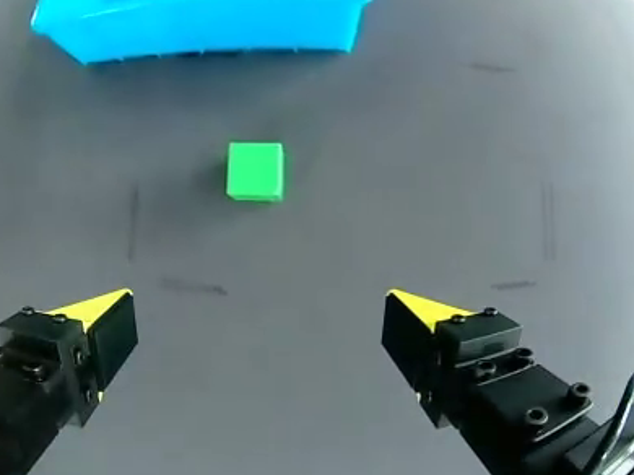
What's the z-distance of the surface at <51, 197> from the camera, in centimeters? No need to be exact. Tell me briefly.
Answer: The surface at <51, 197> has a depth from the camera of 21 centimeters.
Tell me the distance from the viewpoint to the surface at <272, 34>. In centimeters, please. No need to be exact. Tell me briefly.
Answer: The range from the camera to the surface at <272, 34> is 19 centimeters.
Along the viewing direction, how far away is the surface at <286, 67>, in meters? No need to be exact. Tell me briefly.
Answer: The distance between the lens and the surface at <286, 67> is 0.21 meters.
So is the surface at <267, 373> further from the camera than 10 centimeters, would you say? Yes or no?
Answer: yes
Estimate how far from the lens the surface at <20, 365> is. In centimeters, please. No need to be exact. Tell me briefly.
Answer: The distance between the lens and the surface at <20, 365> is 5 centimeters.
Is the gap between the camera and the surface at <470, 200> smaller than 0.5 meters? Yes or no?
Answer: yes
